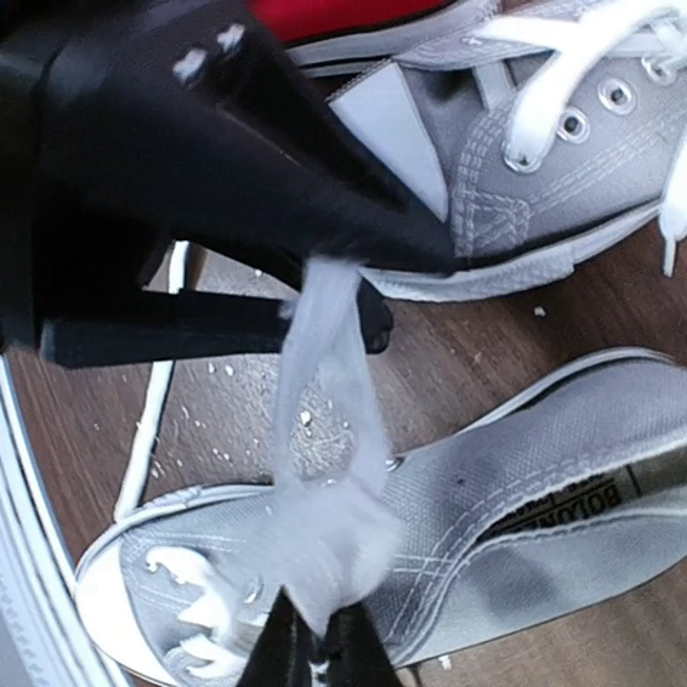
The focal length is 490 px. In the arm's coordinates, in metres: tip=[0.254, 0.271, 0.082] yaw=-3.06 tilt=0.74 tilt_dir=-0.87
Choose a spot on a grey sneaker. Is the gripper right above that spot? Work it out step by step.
Grey sneaker: at (587, 518)
Spot straight below the gripper: (416, 529)
Gap right in the image: about 0.055 m
Gap up in the image: about 0.012 m
Image right, in the arm's axes = (cos(yaw), sin(yaw)) = (cos(-3.06), sin(-3.06)) = (-0.997, -0.082)
Image up, in the arm's axes = (-sin(yaw), cos(yaw)) = (0.082, -0.997)
Move = gap right * image right + gap up * image up = 0.055 * (-0.997, -0.082) + 0.012 * (0.082, -0.997) = (-0.054, -0.016) m
Target = tip + move = (0.254, 0.271) + (-0.054, -0.016) = (0.200, 0.255) m
Length of the move = sqrt((-0.054)^2 + (-0.016)^2) = 0.056 m
Lined up (within 0.02 m)? 0.056 >= 0.02, so no
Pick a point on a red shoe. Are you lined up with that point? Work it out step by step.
Red shoe: at (337, 36)
Spot straight below the gripper: (416, 529)
Gap right in the image: about -0.008 m
Gap up in the image: about 0.175 m
Image right, in the arm's axes = (cos(yaw), sin(yaw)) = (cos(-3.06), sin(-3.06)) = (-0.997, -0.082)
Image up, in the arm's axes = (-sin(yaw), cos(yaw)) = (0.082, -0.997)
Move = gap right * image right + gap up * image up = -0.008 * (-0.997, -0.082) + 0.175 * (0.082, -0.997) = (0.022, -0.174) m
Target = tip + move = (0.254, 0.271) + (0.022, -0.174) = (0.276, 0.097) m
Length of the move = sqrt(0.022^2 + (-0.174)^2) = 0.175 m
Lined up (within 0.02 m)? 0.175 >= 0.02, so no
